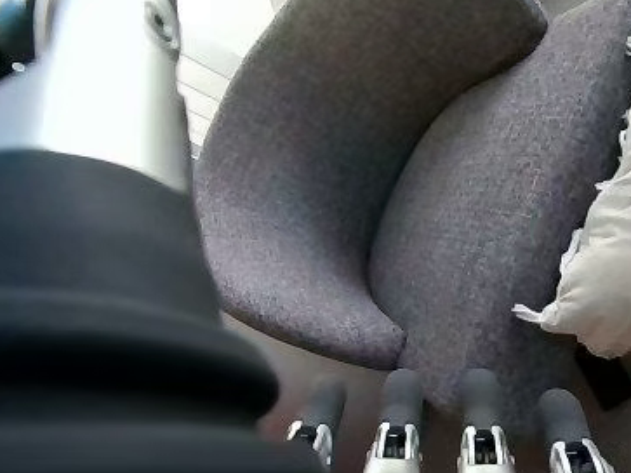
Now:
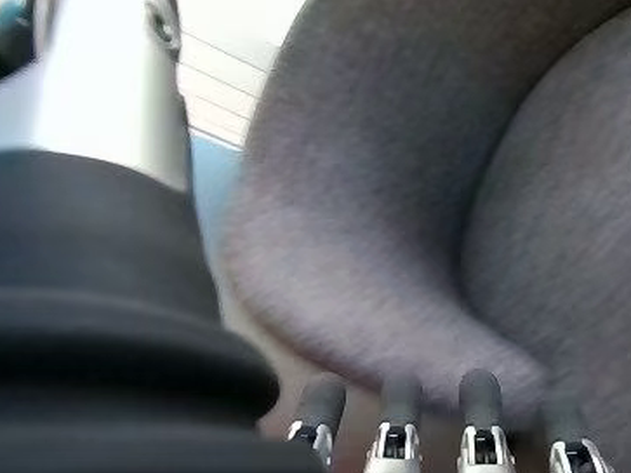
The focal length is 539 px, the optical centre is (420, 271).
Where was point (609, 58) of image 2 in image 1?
[467, 116]
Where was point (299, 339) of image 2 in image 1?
[231, 305]
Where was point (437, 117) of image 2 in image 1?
[354, 143]
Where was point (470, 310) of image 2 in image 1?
[367, 290]
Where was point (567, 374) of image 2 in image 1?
[416, 330]
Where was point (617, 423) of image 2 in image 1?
[435, 356]
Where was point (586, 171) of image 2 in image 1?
[444, 195]
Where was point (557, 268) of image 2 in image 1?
[420, 261]
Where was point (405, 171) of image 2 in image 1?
[328, 183]
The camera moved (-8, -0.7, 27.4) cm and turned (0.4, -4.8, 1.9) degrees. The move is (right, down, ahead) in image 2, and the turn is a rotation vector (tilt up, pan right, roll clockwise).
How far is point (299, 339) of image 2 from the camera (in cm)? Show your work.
Same point in image 1: (231, 305)
Lens distortion: small
Without the rotation = (231, 305) rotated by (-0.4, 4.8, -1.9) degrees = (282, 313)
Parallax in y = 313 - 339 = -26 px
Pixels from centre = 313 - 271 = 42 px
Depth = (focal length * move down - pixels from centre * move ahead) / parallax = (539 * (-0.7) - 42 * 27.4) / (-26) = (-377.3 - 1150.8) / (-26) = -1528.1 / (-26) = 58.8 cm
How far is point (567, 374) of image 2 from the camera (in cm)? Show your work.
Same point in image 1: (416, 330)
Lens distortion: small
Without the rotation = (416, 330) rotated by (-0.4, 4.8, -1.9) degrees = (463, 333)
Parallax in x = 463 - 567 = -104 px
Pixels from centre = 463 - 420 = 43 px
Depth = (focal length * move right - pixels from centre * move ahead) / parallax = (539 * (-8) - 43 * 27.4) / (-104) = (-4312 - 1178.2) / (-104) = -5490.2 / (-104) = 52.8 cm
